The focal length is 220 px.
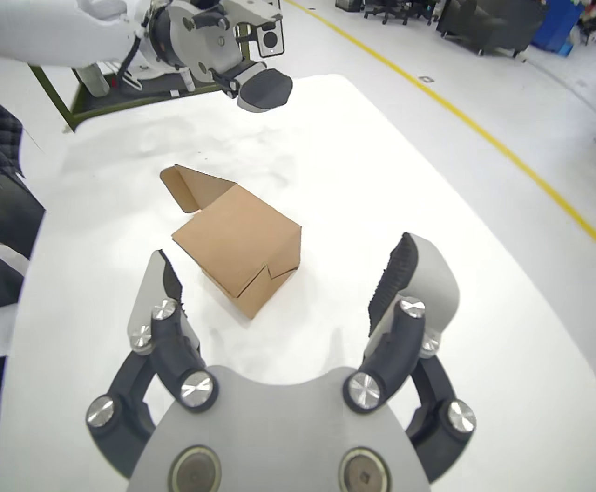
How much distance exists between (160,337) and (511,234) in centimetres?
172.3

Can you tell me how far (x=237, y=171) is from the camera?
348 millimetres

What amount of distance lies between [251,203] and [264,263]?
0.060 m

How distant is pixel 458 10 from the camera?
9.036 feet

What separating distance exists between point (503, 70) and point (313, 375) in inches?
168.51

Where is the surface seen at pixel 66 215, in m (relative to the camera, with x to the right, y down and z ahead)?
(-0.328, -0.032, 0.312)

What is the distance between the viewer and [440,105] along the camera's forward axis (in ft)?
6.335

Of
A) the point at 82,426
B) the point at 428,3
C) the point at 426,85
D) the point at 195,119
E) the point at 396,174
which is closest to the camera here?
the point at 82,426

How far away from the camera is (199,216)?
201mm

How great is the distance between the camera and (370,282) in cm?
24.9

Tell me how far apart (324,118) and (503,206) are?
1534 millimetres

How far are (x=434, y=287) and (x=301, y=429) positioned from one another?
0.064m

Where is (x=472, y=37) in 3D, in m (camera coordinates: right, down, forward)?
(2.595, -2.804, 2.781)

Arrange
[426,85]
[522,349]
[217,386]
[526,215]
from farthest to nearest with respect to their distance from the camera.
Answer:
[426,85]
[526,215]
[522,349]
[217,386]

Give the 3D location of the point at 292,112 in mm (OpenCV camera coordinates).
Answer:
(5, -245, 435)

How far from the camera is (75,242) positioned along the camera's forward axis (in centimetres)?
28.7

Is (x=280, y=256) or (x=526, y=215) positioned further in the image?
(x=526, y=215)

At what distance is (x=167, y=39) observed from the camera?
0.217m

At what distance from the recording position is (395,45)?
275.2cm

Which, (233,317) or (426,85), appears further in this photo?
(426,85)

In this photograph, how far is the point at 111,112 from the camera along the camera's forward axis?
2.407 feet

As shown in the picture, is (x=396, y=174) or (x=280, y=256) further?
(x=396, y=174)

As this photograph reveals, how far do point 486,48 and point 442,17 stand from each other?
0.868 metres
